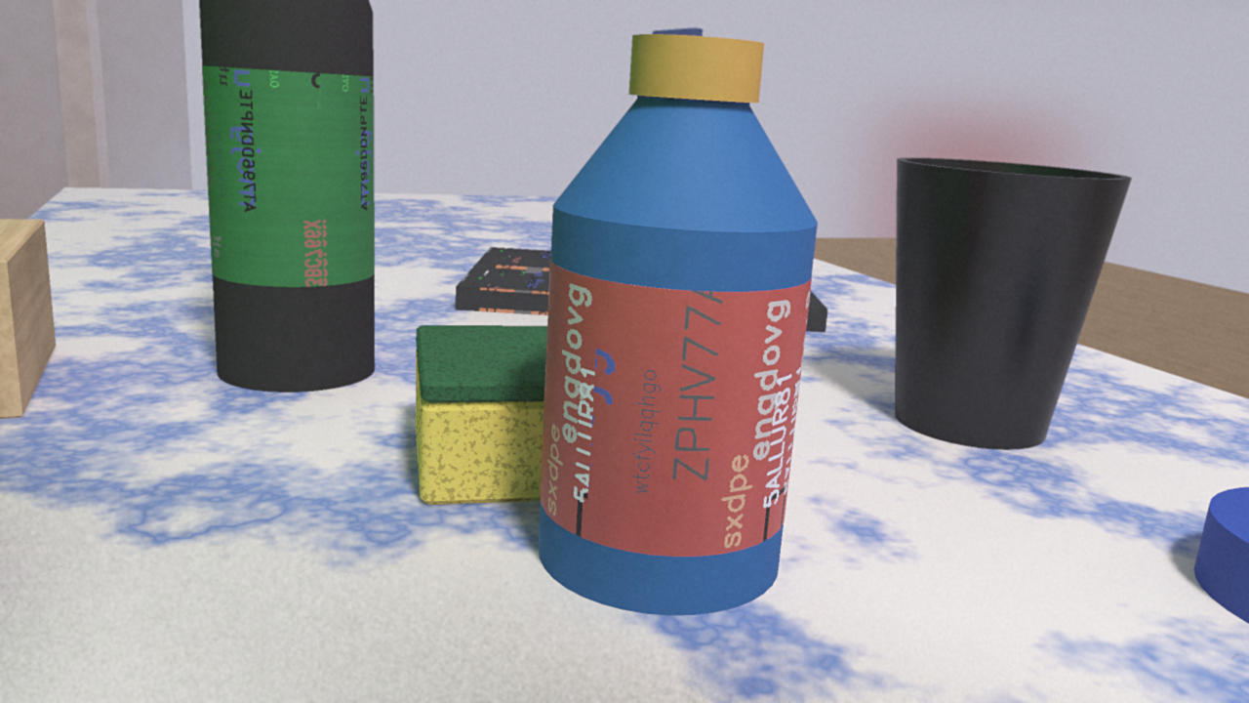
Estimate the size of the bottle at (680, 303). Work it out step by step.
Real size ~ 12.9 cm
Edges: (665, 615), (694, 36)
Apparent size = sqrt((694 - 665)**2 + (615 - 36)**2) = 580 px
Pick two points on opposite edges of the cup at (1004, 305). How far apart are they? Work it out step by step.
Real size ~ 6.4 cm
Edges: (896, 297), (1086, 312)
Apparent size = sqrt((1086 - 896)**2 + (312 - 297)**2) = 191 px
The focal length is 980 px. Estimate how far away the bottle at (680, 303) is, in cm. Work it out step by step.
Depth = focal length * real size / apparent size = 980 * 12.9 / 580 = 21.8 cm
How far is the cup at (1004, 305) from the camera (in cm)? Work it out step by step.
Depth = focal length * real size / apparent size = 980 * 6.4 / 191 = 32.8 cm
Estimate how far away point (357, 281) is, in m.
0.369
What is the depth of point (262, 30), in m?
0.329
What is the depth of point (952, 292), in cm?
33.7
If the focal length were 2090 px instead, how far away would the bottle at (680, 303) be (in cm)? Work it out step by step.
Depth = focal length * real size / apparent size = 2090 * 12.9 / 580 = 46.5 cm
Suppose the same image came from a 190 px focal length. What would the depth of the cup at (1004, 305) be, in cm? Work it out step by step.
Depth = focal length * real size / apparent size = 190 * 6.4 / 191 = 6.4 cm
